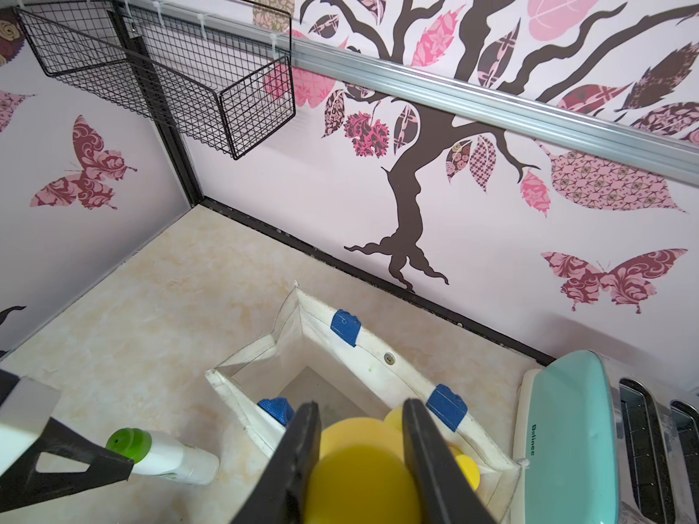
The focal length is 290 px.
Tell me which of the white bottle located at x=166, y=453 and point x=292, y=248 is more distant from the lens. Point x=292, y=248.
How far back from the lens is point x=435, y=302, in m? Roughly 0.696m.
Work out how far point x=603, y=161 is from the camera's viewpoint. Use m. Roughly 0.372m.
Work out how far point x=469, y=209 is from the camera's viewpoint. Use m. Roughly 0.511m.
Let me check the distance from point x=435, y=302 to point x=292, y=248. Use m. Roughly 0.370m.
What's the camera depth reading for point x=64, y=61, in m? Roughly 0.487m.
